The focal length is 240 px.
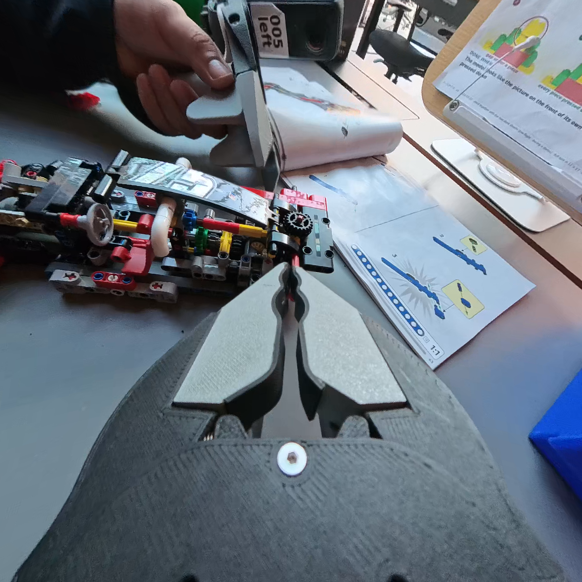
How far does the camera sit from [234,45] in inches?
6.80

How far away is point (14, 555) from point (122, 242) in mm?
154

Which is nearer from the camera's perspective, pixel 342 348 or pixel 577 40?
pixel 342 348

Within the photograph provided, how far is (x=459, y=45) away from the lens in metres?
0.324

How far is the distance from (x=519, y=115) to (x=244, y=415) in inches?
17.58

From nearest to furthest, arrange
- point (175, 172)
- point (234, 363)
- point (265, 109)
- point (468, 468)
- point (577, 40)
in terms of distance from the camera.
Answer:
point (468, 468)
point (234, 363)
point (175, 172)
point (265, 109)
point (577, 40)

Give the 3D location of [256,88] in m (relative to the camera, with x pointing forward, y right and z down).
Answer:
(0.169, -0.024, -0.141)

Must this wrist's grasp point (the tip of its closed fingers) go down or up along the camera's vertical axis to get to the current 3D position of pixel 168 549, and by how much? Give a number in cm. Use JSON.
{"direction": "down", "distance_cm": 5.5}

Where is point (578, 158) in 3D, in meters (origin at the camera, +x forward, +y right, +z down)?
(0.276, 0.324, -0.149)

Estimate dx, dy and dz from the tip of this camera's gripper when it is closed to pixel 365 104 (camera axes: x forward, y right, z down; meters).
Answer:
(0.305, 0.139, -0.335)

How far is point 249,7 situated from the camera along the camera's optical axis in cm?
20.8

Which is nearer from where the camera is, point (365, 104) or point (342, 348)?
point (342, 348)

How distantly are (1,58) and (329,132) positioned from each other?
0.305 meters

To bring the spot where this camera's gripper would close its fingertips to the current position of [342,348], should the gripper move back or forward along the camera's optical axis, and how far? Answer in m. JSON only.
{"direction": "back", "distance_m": 0.072}

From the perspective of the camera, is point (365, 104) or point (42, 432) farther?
point (365, 104)

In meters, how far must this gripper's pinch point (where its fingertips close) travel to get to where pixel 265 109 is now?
0.120

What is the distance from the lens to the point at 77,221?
132mm

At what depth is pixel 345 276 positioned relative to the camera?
228 mm

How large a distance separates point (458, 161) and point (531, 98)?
0.397 ft

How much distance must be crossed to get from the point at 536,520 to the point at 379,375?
199 millimetres

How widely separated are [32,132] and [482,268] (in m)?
0.474

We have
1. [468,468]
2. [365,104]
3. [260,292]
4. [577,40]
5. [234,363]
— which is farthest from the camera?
[365,104]

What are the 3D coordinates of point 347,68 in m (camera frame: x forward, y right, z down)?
(0.542, 0.126, -0.495)

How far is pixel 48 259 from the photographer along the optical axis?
0.530 ft

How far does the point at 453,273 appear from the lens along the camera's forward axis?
0.260 meters

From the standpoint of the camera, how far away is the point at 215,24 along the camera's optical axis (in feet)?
0.731

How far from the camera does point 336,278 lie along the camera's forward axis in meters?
0.223
